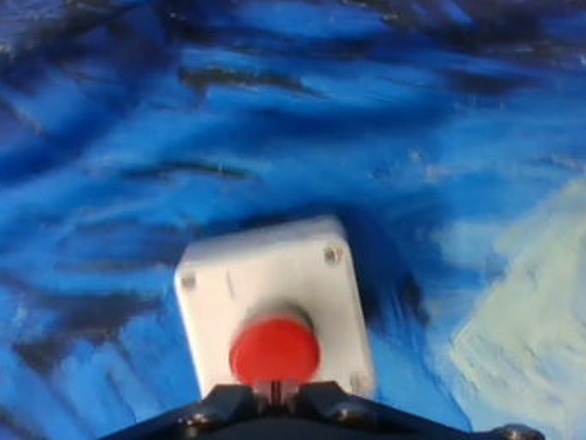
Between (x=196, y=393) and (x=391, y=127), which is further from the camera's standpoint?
(x=196, y=393)

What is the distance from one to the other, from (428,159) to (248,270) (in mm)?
108

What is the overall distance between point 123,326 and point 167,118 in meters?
0.106

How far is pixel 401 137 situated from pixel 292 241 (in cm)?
8.3

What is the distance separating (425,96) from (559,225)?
0.294 ft

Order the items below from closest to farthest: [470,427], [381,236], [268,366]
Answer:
1. [268,366]
2. [381,236]
3. [470,427]

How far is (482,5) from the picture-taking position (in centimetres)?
33.5

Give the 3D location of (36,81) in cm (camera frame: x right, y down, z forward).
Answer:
(-11.8, -6.3, 34.6)

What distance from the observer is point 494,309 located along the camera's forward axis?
374 millimetres

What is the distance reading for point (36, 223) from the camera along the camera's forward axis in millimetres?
363

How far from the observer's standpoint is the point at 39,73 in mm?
345

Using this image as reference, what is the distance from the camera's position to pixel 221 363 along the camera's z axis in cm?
31.0

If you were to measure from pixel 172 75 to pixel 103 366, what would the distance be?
5.90 inches

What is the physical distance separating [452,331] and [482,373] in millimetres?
27

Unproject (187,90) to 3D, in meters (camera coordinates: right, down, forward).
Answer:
(-0.048, -0.059, 0.345)

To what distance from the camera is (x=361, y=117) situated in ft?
1.142

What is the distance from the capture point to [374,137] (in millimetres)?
351

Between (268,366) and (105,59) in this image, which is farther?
(105,59)

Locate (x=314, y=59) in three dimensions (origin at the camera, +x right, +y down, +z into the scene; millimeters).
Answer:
(10, -73, 341)

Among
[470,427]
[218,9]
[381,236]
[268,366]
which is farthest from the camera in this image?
[470,427]

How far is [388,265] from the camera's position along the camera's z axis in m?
0.369

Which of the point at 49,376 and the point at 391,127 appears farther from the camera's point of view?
the point at 49,376

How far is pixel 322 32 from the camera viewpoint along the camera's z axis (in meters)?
0.338
